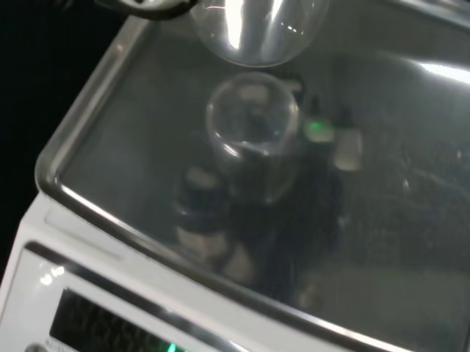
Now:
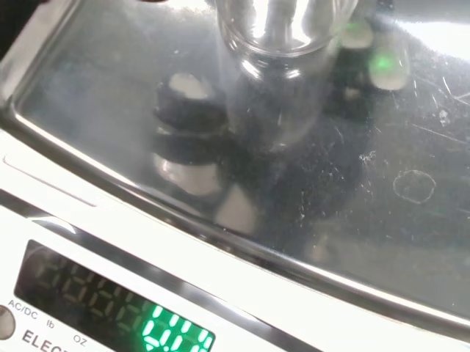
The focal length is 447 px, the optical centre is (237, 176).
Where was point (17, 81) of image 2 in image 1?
[62, 158]
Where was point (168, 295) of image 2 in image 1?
[180, 335]
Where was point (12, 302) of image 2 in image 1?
[47, 341]
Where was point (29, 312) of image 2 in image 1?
[61, 351]
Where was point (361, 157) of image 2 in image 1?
[339, 220]
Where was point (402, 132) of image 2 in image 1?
[372, 199]
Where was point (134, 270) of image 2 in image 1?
[152, 314]
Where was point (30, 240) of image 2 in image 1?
[65, 289]
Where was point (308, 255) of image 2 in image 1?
[297, 301]
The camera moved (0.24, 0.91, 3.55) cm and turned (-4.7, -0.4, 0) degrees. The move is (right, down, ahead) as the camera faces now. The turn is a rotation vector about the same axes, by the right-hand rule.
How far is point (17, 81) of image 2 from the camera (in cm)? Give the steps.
In image 1: (62, 158)
Lens distortion: small
Corrected for the turn = (62, 158) rotated by (4.7, 0.4, 0) degrees = (64, 121)
Parallax in x = 64 - 17 = 47 px
Pixels from centre = 64 - 237 = -173 px
Depth = (focal length · move right - pixels from centre · move ahead) / parallax = (447 · 0.24 - (-173) · 3.55) / 47 = (107.28 - (-614.15)) / 47 = 721.43 / 47 = 15.3 cm
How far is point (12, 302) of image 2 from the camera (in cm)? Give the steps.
In image 1: (47, 341)
Lens distortion: small
Corrected for the turn = (47, 341) rotated by (4.7, 0.4, 0) degrees = (56, 300)
Parallax in x = 56 - 12 = 44 px
Pixels from centre = 56 - 237 = -181 px
Depth = (focal length · move right - pixels from centre · move ahead) / parallax = (447 · 0.24 - (-181) · 3.55) / 44 = (107.28 - (-642.55)) / 44 = 749.83 / 44 = 17.0 cm
